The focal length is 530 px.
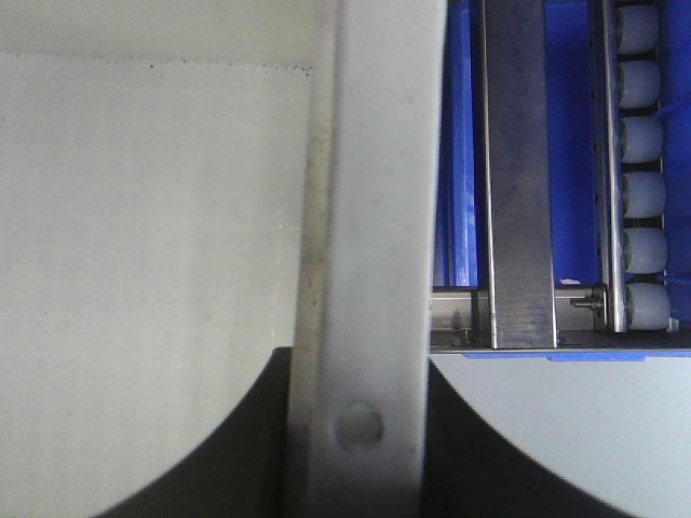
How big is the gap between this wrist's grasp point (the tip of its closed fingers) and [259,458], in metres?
0.050

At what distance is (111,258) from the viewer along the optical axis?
0.942 feet

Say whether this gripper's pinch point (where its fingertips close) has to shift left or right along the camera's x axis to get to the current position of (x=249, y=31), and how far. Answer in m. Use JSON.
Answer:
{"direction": "left", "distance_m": 0.046}

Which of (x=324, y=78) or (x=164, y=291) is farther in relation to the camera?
(x=164, y=291)

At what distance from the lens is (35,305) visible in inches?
11.40

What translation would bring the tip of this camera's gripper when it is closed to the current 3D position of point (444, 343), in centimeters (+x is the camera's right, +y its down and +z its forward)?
(5.8, 2.8, 19.6)

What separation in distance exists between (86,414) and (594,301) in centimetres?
30.6

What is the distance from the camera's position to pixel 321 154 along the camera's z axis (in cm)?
7.1

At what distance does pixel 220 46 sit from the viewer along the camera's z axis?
0.270 m

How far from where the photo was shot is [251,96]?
291 mm

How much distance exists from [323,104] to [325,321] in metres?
0.029

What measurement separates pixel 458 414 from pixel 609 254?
28.1cm

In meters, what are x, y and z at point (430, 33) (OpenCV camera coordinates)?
(0.011, -0.027, 0.067)

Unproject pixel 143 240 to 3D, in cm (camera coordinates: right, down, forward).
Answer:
(-11.0, -0.3, 28.7)

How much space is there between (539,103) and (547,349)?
0.480ft

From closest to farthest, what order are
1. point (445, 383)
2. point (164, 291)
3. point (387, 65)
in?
point (387, 65) → point (445, 383) → point (164, 291)

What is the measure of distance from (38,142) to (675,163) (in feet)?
1.217

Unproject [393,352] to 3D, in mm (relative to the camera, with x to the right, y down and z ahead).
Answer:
(6, 14, 69)

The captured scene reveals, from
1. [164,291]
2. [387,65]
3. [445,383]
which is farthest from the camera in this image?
[164,291]

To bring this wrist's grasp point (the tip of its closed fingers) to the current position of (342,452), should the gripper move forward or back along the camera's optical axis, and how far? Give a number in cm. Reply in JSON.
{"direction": "back", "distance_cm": 5.2}

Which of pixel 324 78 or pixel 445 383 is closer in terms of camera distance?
pixel 324 78

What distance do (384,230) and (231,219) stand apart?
0.757 ft

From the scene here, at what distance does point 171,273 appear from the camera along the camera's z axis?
286 millimetres

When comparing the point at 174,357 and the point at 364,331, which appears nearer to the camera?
the point at 364,331

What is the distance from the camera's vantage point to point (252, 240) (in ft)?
0.947

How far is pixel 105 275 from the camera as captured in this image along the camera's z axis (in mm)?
287

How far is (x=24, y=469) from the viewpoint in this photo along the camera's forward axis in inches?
11.27
